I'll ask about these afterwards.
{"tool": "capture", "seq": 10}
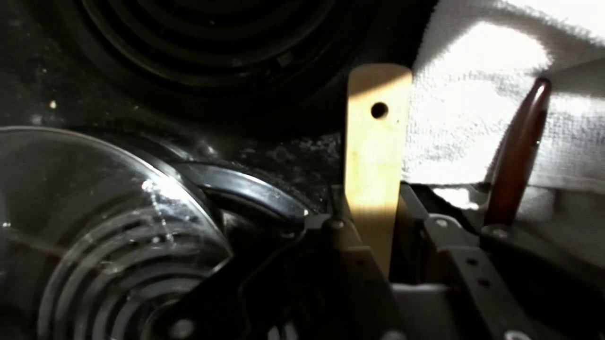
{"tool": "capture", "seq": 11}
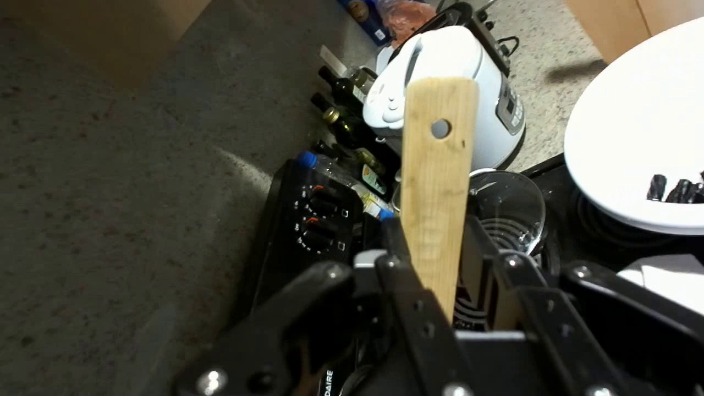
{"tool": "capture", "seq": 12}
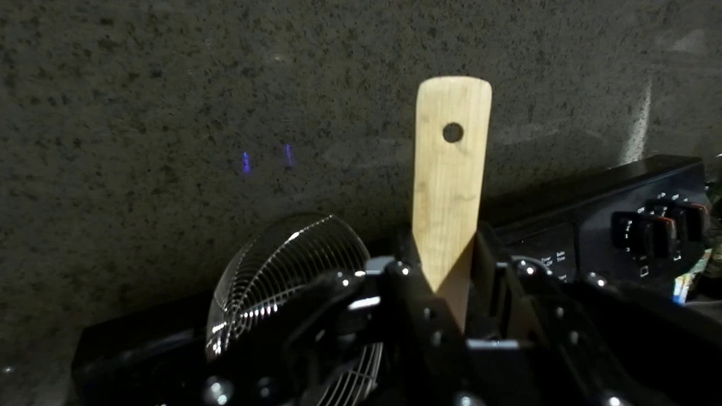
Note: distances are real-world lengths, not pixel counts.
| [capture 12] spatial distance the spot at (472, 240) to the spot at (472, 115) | 1.9 inches |
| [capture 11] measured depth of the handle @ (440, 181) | 5.9 inches |
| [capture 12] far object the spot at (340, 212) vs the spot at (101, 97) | the spot at (340, 212) |
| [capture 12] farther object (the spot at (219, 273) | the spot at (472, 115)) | the spot at (219, 273) |
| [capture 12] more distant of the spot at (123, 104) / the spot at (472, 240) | the spot at (123, 104) |
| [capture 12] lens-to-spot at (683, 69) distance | 25.0 inches |
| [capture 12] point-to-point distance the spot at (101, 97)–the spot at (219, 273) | 7.3 inches |
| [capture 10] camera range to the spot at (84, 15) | 7.3 inches |
